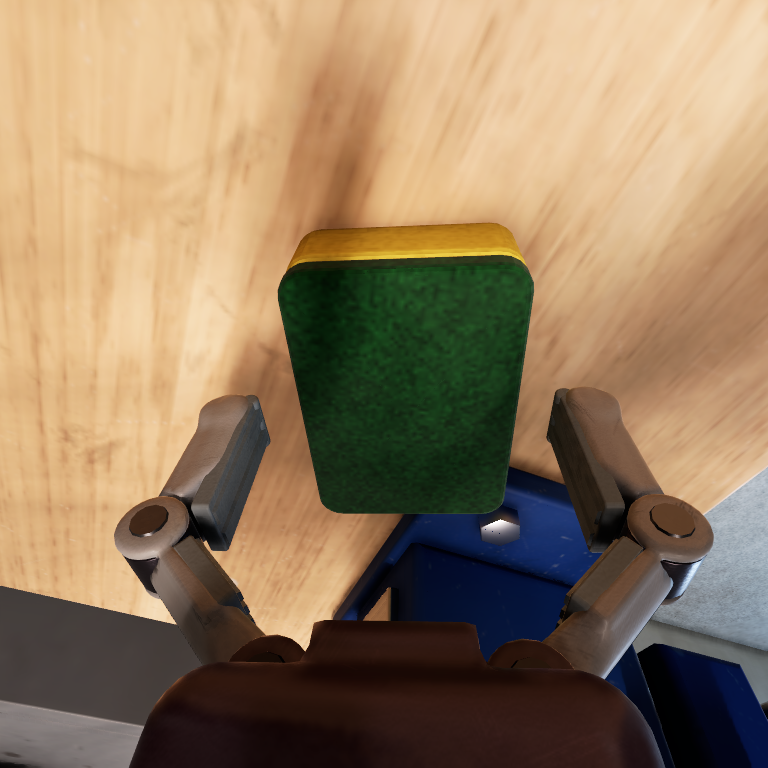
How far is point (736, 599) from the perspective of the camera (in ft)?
6.063

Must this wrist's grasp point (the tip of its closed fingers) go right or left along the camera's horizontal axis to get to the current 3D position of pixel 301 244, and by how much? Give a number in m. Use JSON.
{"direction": "left", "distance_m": 0.028}

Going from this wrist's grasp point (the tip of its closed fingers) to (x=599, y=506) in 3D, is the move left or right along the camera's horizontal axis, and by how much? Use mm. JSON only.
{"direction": "right", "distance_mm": 34}

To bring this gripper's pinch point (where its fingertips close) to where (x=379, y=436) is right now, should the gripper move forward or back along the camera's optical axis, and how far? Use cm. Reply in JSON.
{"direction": "forward", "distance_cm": 3.1}

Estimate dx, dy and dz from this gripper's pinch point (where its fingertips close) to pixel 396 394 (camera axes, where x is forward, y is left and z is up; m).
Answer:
(0.020, 0.001, 0.004)

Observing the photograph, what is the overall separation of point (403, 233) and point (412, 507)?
0.093 meters

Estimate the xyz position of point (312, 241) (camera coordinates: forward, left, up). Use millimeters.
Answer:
(134, 20, 40)

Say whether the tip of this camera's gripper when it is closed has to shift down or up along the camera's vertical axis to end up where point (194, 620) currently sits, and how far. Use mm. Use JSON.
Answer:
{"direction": "down", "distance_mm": 30}

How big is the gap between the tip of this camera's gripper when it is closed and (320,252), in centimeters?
4.8

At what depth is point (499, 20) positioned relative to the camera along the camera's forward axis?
0.112 metres

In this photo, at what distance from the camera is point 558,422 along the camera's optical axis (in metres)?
0.109

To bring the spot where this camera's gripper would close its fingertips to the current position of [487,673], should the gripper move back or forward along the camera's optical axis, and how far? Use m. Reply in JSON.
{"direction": "back", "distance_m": 0.065}

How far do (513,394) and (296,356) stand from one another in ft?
0.204

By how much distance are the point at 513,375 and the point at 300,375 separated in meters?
0.060

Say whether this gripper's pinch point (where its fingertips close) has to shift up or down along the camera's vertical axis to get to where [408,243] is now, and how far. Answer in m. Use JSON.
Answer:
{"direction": "up", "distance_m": 0.045}

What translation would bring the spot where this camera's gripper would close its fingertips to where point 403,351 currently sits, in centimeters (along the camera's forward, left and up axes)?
(1.1, 0.0, 1.6)

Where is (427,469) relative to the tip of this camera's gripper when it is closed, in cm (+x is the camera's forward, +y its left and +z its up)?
(3.9, -0.9, -2.1)

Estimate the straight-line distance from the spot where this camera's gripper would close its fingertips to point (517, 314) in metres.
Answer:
0.038

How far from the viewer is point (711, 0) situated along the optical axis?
108 mm

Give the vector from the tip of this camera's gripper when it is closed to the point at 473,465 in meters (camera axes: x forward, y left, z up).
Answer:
(0.037, -0.024, -0.019)
